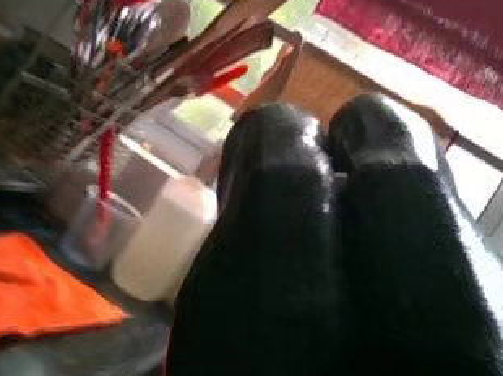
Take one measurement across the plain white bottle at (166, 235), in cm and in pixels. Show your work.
Physical span ~ 14.9 cm
Edges: (135, 297), (196, 179)
Apparent span = sqrt((196 - 135)**2 + (297 - 179)**2) = 133 px
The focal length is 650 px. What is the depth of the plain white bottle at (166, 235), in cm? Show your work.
Distance from the camera = focal length * physical span / apparent span = 650 * 14.9 / 133 = 72.8 cm
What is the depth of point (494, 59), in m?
0.784
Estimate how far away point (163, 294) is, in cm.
76.2
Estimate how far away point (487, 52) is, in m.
0.787
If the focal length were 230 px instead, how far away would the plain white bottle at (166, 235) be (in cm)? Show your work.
Distance from the camera = focal length * physical span / apparent span = 230 * 14.9 / 133 = 25.8 cm
